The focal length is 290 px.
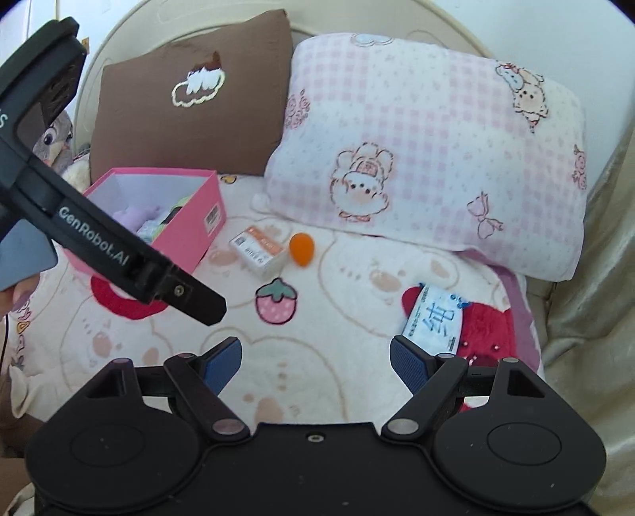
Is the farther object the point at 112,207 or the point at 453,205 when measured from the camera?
the point at 112,207

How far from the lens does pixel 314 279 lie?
17.13 inches

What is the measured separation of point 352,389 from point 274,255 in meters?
0.219

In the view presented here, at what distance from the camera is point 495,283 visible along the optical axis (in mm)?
416

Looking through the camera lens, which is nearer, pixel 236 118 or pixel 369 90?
pixel 369 90

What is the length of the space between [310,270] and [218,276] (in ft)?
0.478

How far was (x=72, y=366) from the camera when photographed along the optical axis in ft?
1.027

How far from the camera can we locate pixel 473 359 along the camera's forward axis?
333 millimetres

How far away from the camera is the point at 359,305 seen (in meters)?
0.403

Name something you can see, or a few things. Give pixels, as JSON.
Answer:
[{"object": "grey plush rabbit", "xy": [54, 139]}]

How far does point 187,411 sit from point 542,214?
543mm

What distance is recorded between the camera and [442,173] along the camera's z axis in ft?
1.411

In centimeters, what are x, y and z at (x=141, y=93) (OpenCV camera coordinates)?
(-43.1, -44.7, 53.8)

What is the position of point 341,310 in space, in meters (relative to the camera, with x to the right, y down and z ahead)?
(0.036, 0.049, 0.398)

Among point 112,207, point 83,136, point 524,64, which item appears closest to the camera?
point 524,64

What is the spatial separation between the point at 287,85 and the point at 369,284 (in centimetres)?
40.7

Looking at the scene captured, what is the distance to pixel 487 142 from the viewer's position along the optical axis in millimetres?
389

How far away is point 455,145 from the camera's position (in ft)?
1.348
